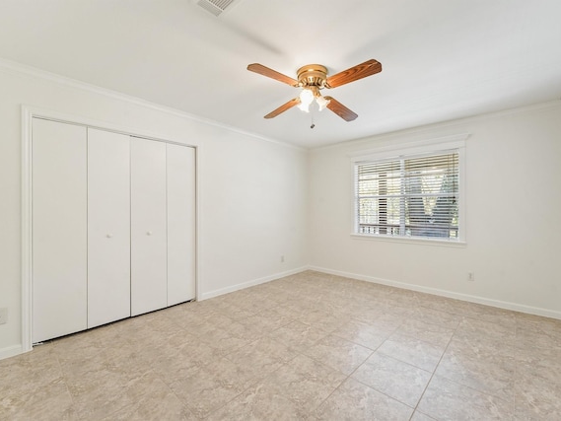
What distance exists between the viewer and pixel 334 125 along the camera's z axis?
3.66 m

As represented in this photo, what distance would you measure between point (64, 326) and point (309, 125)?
356 centimetres

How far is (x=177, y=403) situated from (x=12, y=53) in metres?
2.88

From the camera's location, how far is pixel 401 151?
3.93 meters

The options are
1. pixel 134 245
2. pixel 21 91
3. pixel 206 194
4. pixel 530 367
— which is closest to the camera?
pixel 530 367

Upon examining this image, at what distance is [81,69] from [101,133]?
2.06 ft

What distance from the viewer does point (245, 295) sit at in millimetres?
3715

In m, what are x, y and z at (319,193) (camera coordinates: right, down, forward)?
(0.79, -0.33, 5.02)

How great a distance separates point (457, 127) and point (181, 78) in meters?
3.45

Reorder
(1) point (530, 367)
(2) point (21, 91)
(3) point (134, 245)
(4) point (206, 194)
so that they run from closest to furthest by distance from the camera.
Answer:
1. (1) point (530, 367)
2. (2) point (21, 91)
3. (3) point (134, 245)
4. (4) point (206, 194)

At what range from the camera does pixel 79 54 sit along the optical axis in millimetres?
2133

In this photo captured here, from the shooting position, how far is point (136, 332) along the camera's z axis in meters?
2.66

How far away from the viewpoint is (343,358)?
2108 mm

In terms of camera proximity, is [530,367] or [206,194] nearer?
[530,367]

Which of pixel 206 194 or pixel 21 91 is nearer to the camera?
pixel 21 91

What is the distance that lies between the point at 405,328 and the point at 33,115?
4.03 metres

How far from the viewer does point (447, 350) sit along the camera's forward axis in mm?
2171

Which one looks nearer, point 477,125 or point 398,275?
point 477,125

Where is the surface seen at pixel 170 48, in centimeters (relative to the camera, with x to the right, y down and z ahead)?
(-83, -122, 201)

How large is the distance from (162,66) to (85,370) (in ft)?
8.18

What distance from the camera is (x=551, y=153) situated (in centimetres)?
274

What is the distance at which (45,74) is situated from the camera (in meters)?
2.43

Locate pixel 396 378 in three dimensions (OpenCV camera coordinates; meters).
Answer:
(0.86, 1.22, 1.85)
